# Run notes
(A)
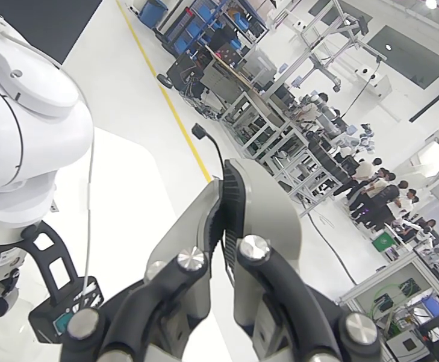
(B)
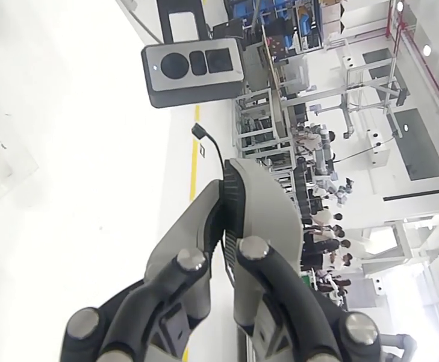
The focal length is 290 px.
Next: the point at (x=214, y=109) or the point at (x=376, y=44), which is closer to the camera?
point at (x=214, y=109)
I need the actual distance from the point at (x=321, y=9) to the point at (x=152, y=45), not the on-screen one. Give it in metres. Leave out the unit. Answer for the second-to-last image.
3.70
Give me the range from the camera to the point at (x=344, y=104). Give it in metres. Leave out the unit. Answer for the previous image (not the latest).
6.04
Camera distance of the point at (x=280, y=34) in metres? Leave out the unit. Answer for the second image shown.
4.65
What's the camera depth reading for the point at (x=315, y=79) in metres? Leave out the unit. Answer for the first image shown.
5.70
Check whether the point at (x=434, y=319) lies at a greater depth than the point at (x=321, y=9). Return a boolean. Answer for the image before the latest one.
False
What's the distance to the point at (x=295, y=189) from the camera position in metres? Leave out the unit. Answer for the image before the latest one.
3.90
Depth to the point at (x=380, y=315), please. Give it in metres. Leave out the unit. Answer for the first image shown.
2.82
